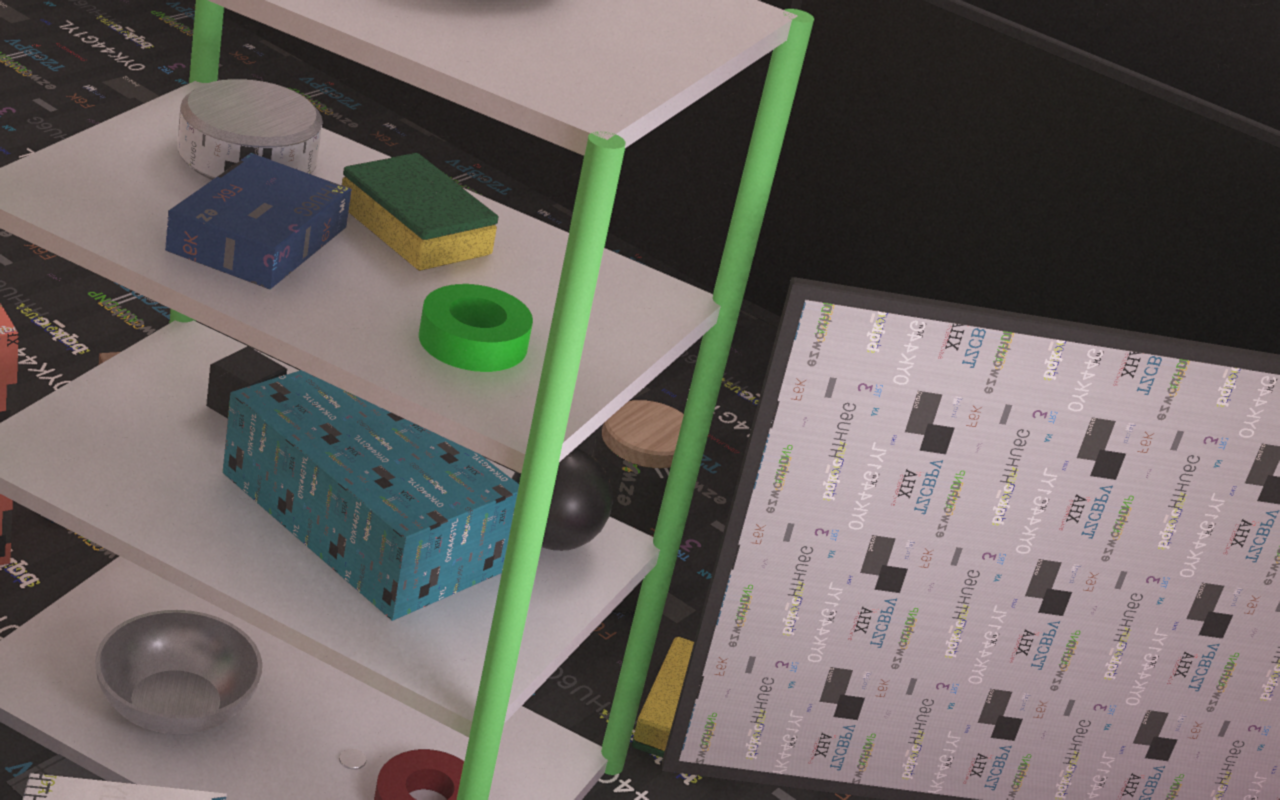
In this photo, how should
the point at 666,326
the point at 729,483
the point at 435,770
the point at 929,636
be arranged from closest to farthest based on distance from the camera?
the point at 666,326, the point at 929,636, the point at 435,770, the point at 729,483

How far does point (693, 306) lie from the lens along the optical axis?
1214 millimetres

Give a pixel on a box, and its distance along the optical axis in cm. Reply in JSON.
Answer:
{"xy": [258, 220], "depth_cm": 114.5}

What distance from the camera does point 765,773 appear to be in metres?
1.33

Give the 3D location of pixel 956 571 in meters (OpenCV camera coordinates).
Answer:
(0.191, 0.104, 1.240)

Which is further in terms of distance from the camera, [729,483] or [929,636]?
[729,483]

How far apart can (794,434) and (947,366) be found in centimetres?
9.6

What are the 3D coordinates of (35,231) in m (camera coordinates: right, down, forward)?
(-0.339, -0.094, 1.149)

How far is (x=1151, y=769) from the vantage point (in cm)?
133.2

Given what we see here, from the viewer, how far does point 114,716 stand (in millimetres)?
1359

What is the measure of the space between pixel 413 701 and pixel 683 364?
2.574ft

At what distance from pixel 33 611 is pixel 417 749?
12.01 inches

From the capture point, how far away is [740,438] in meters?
1.81

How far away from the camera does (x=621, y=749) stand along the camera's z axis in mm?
1410

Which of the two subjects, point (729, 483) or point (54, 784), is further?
point (729, 483)

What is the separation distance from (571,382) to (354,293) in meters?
0.19

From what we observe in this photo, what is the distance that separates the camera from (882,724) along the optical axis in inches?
51.39

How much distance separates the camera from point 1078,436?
1188 millimetres
